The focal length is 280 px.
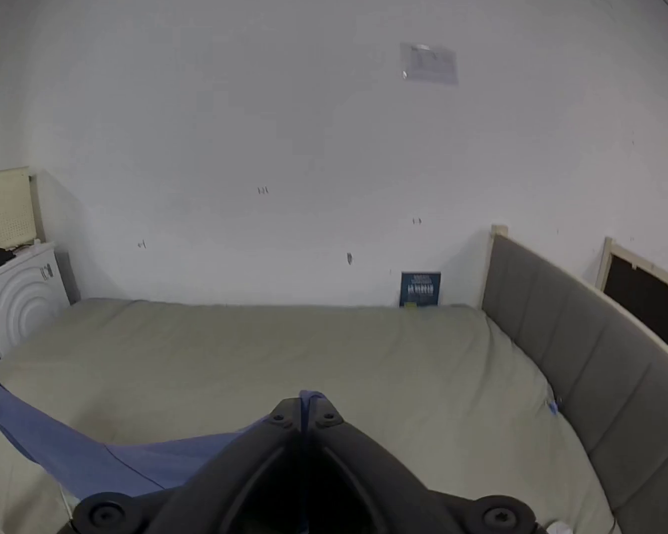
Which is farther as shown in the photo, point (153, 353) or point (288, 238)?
point (288, 238)

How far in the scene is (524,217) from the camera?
107.7 cm

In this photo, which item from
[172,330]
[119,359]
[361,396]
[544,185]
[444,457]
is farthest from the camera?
[544,185]

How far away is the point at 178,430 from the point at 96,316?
880mm

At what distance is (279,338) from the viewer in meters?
0.92

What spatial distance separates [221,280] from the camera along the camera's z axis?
3.952 feet

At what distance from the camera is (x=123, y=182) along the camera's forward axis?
3.478ft

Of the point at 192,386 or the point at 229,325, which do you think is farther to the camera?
the point at 229,325

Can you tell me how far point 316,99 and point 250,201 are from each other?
0.48m

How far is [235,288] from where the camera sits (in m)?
1.21

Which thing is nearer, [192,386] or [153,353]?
[192,386]

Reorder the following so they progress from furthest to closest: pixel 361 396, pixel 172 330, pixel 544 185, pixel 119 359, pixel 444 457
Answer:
pixel 544 185 > pixel 172 330 > pixel 119 359 > pixel 361 396 > pixel 444 457

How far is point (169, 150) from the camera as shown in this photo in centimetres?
101.9

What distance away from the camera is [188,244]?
3.783 ft

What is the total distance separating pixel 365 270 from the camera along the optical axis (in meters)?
1.18

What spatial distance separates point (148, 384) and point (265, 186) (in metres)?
0.83

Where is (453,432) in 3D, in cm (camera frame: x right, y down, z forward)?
(27.8, 36.6, 53.3)

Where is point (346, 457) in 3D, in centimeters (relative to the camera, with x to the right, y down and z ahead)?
(0.4, 5.3, 6.7)

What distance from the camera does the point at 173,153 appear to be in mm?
1025

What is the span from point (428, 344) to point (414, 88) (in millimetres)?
935

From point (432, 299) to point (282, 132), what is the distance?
0.94 metres

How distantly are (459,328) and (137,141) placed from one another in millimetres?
1554

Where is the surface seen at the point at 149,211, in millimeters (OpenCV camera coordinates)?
(-844, -269, 1107)
